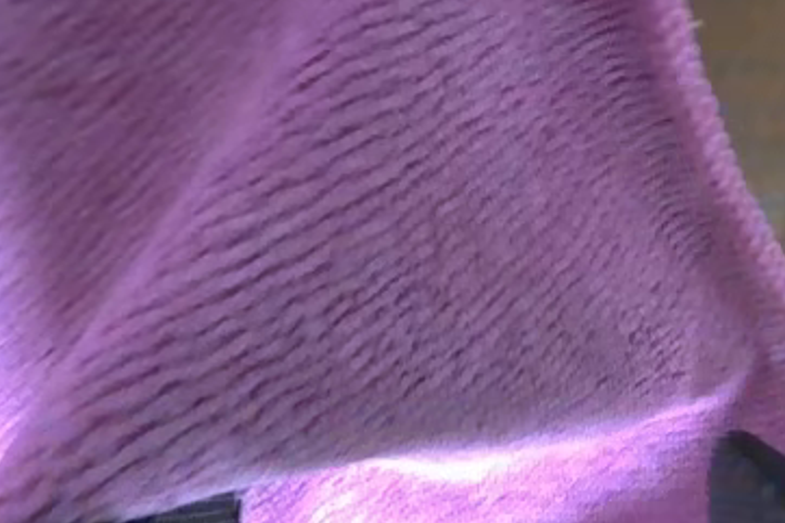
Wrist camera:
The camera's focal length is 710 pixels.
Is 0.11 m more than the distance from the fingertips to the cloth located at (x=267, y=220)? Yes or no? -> Yes
